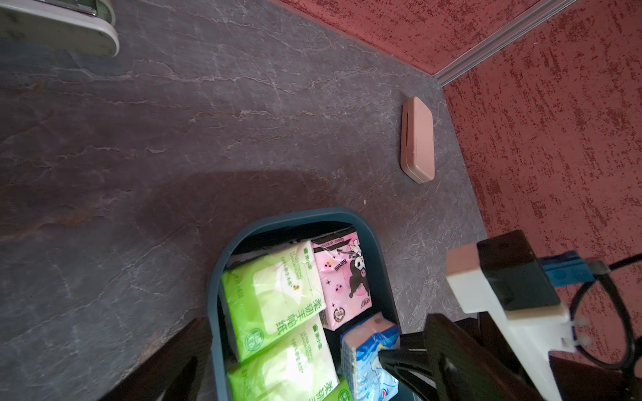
would 20 cm of forward travel leave the gripper short of the pink case at x=418, y=134
Yes.

What's the sideways correction so the jaws line up with the pink case at x=418, y=134?
Right by 18.7 cm.

